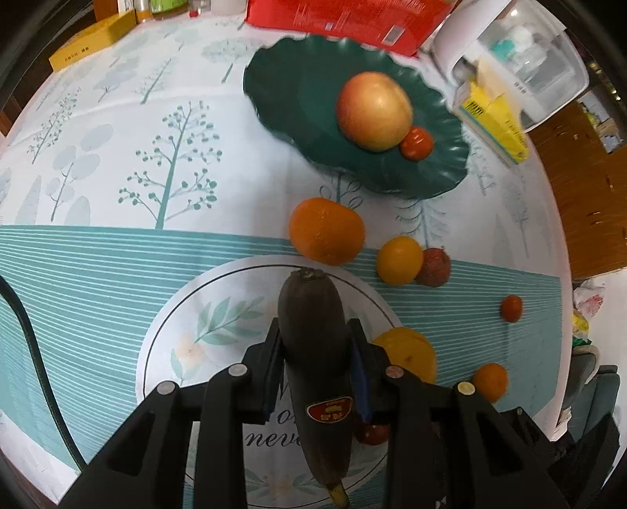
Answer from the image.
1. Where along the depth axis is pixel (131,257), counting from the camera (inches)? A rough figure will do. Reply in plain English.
Pixel (131,257) has a depth from the camera of 5 inches.
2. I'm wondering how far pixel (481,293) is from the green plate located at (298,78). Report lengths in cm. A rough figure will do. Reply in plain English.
The straight-line distance between the green plate located at (298,78) and pixel (481,293) is 28 centimetres.
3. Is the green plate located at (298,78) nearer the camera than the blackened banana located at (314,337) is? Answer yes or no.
no
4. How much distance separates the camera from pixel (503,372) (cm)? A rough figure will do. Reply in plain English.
From where the picture was taken, pixel (503,372) is about 15 centimetres away.
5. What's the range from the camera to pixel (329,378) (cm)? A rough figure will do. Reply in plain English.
Relative to the camera, pixel (329,378) sits at a depth of 10 centimetres.
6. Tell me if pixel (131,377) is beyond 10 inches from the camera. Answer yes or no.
no
